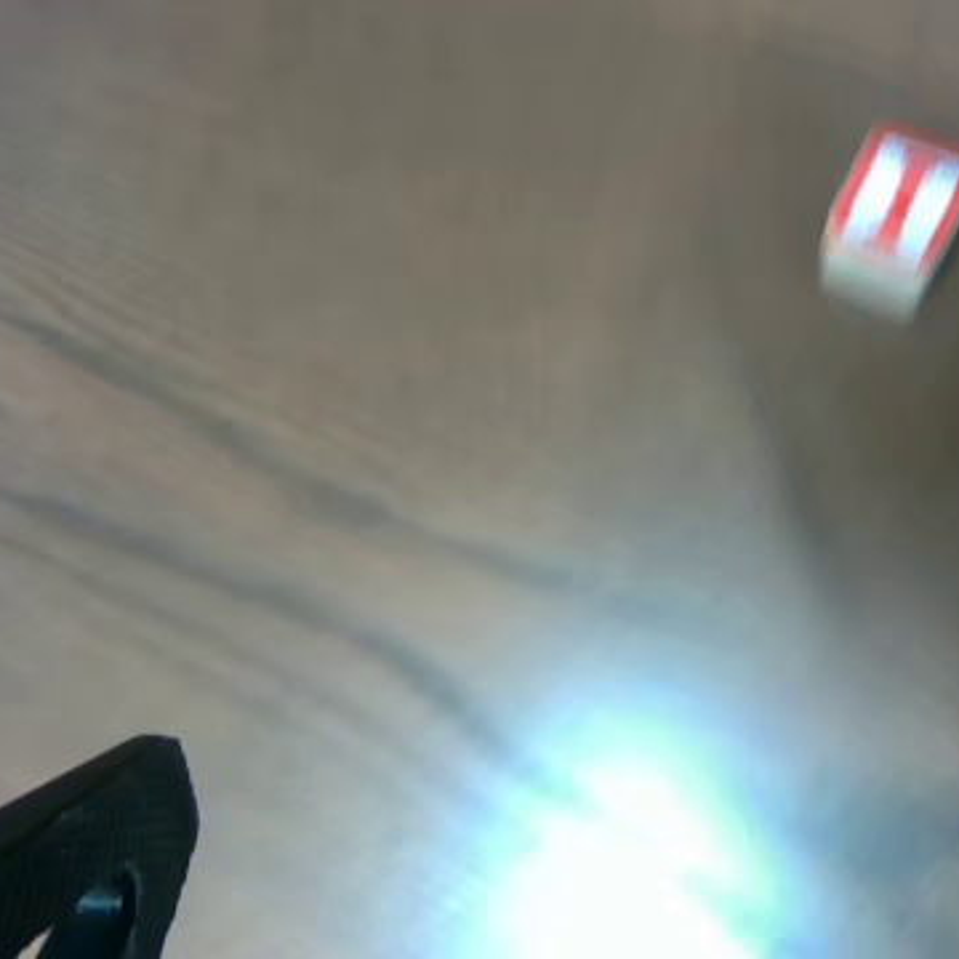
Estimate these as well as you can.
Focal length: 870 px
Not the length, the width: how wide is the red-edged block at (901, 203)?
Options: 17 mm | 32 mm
32 mm
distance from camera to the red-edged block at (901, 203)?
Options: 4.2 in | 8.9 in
8.9 in
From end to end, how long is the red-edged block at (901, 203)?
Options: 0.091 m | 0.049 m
0.049 m
